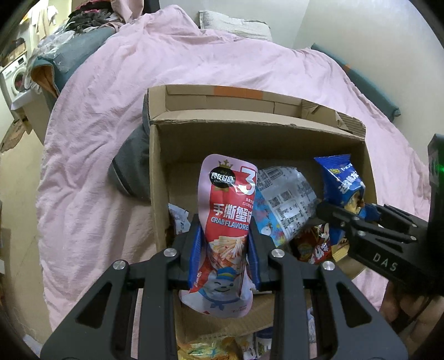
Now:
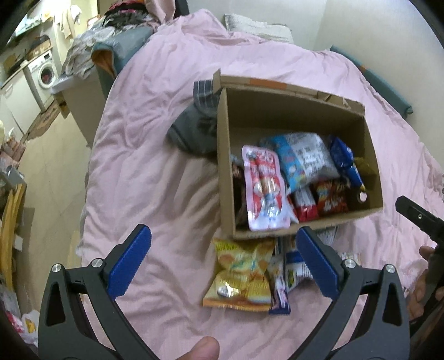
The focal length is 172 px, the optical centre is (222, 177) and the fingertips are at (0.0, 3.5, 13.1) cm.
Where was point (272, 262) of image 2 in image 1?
[239, 334]
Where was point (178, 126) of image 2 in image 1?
[119, 162]
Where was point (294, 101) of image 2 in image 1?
[268, 129]
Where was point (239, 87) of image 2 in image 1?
[185, 115]
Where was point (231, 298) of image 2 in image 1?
out of view
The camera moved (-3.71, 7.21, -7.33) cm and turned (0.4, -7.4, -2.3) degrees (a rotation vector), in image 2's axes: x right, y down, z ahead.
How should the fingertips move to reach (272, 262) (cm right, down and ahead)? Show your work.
Match in image 1: (239, 334)
Lens distortion: too large to triangulate
Estimated depth ≈ 20.2 cm
Right of the camera ≈ 6.6 cm
Down from the camera ≈ 11.2 cm
Offset = (right, down, depth) - fingertips = (6.6, 11.2, 20.2) - (0.0, 3.5, 13.1) = (6.6, 7.7, 7.1) cm
Between the fingers? no
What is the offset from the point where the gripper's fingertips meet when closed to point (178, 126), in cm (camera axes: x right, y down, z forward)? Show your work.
Match in image 1: (119, 162)
Lens distortion: large, but it has little effect on this depth
Without the rotation = (119, 162) rotated by (-0.4, 7.4, 2.3) degrees = (148, 161)
Parallax in y = 161 - 126 = 35 px
Pixels from centre = 161 - 177 = -16 px
Depth = (focal length · move down - pixels from centre · move ahead) / parallax = (172 · 7.21 - (-16) · (-7.33)) / 35 = (1240.12 - 117.28) / 35 = 1122.84 / 35 = 32.1 cm
Right of the camera ≈ -8.8 cm
Down from the camera ≈ -10.2 cm
Offset = (right, down, depth) - fingertips = (-8.8, -10.2, 32.1) - (0.0, 3.5, 13.1) = (-8.8, -13.7, 19.0) cm
Between the fingers? no
